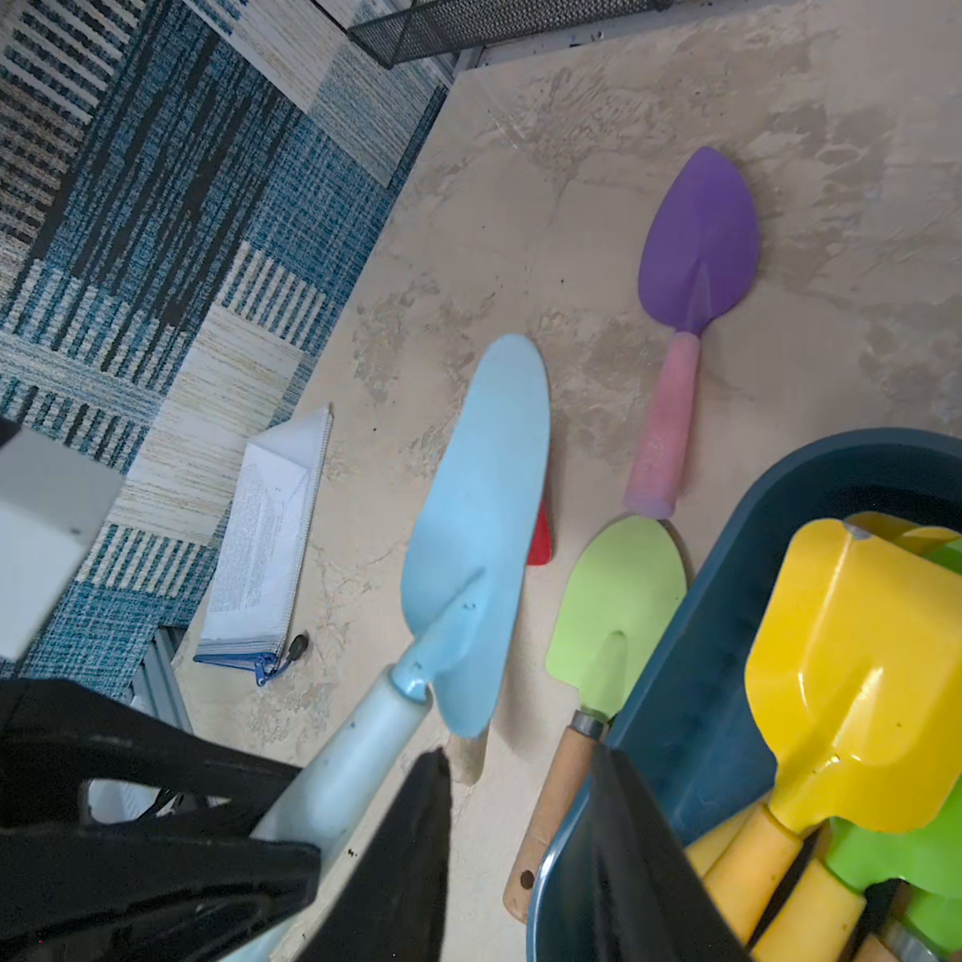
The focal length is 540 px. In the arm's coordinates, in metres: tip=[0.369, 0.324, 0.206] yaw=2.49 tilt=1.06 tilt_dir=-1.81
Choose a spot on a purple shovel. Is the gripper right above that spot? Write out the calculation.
Purple shovel: at (701, 234)
Where the gripper would land: (776, 776)
Gap right in the image ≈ 0.016 m (measured in the arm's xy plane; from this camera angle, the point appears left of the landing spot)
Gap up in the image ≈ 0.274 m
Image right, in the arm's axes = (cos(yaw), sin(yaw)) = (cos(2.49), sin(2.49)) = (-0.795, 0.606)
Image up, in the arm's axes = (-sin(yaw), cos(yaw)) = (-0.606, -0.795)
Move = gap right × image right + gap up × image up = 0.016 × (-0.795, 0.606) + 0.274 × (-0.606, -0.795) = (-0.179, -0.208) m
Target = tip + move = (0.369, 0.324) + (-0.179, -0.208) = (0.190, 0.116) m
Length of the move = √((-0.179)² + (-0.208)²) = 0.274 m
Lined up (within 0.02 m)? 0.274 ≥ 0.02, so no
